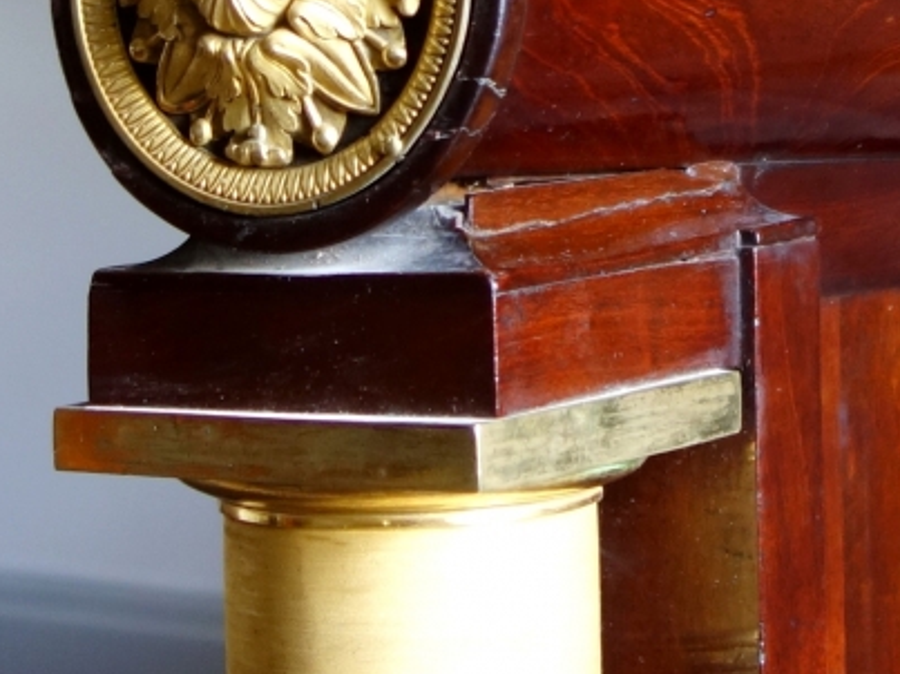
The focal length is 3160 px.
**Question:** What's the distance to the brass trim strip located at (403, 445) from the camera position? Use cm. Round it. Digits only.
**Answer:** 65

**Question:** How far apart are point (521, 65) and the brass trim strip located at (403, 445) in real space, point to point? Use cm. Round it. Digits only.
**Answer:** 8

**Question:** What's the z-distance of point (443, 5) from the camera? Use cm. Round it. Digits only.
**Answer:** 64

